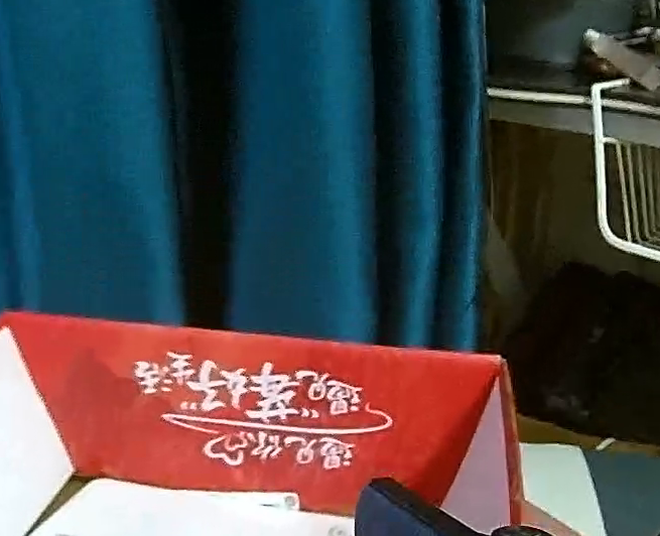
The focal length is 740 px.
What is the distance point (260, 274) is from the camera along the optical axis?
555 millimetres

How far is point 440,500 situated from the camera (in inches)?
16.70

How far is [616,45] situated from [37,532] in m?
0.563

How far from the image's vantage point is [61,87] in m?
0.473

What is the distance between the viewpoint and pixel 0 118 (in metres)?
0.489

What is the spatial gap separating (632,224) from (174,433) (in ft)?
1.292

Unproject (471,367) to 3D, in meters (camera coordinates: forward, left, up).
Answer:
(0.397, -0.077, -0.051)

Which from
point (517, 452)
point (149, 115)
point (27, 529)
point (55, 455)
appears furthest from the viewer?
point (149, 115)

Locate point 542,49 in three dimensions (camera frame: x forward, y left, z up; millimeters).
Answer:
(640, -198, 191)

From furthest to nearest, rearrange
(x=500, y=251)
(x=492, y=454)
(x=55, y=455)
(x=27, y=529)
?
(x=500, y=251)
(x=55, y=455)
(x=27, y=529)
(x=492, y=454)

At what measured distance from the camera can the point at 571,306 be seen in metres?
0.912

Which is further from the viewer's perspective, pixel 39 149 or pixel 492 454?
pixel 39 149

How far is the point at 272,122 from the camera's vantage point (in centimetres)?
50.7

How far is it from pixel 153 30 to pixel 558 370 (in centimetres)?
59.2

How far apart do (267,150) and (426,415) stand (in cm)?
21.5

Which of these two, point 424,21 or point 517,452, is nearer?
point 517,452

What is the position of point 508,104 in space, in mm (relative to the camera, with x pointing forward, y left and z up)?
(579, -146, 127)

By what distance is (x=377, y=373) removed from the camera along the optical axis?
0.407 metres

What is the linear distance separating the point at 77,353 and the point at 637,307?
71.6 cm

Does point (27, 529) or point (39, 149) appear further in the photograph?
point (39, 149)

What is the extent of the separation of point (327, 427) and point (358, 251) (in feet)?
0.519

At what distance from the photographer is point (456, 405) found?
404mm

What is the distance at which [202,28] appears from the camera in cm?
49.6
